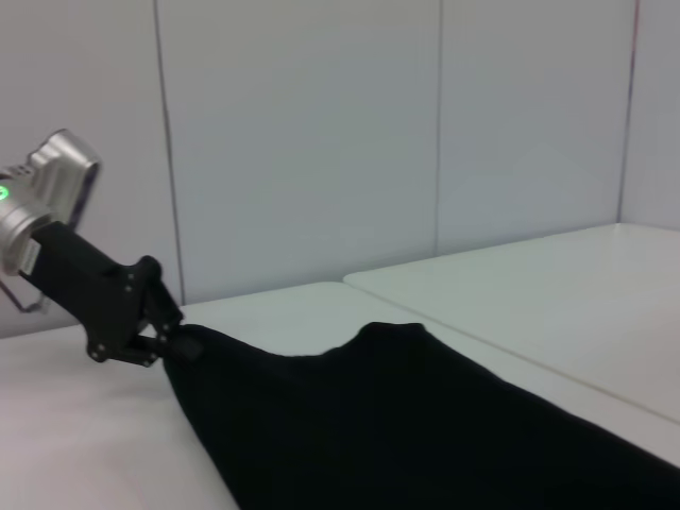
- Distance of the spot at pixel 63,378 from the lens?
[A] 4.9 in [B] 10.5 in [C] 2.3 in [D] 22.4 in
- D
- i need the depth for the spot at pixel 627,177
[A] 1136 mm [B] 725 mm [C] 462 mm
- A
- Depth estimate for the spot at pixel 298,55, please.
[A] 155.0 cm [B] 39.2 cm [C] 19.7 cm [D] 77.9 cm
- D
